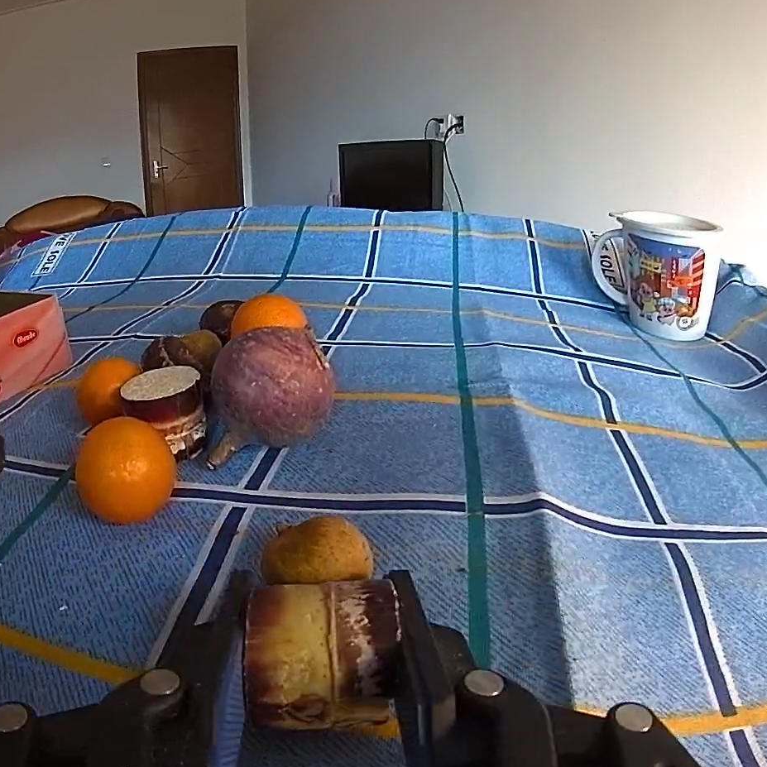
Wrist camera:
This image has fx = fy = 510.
farther from camera (the large purple round fruit vs the printed mug near (x=656, y=263)): The printed mug
the large purple round fruit span across: 4.6 centimetres
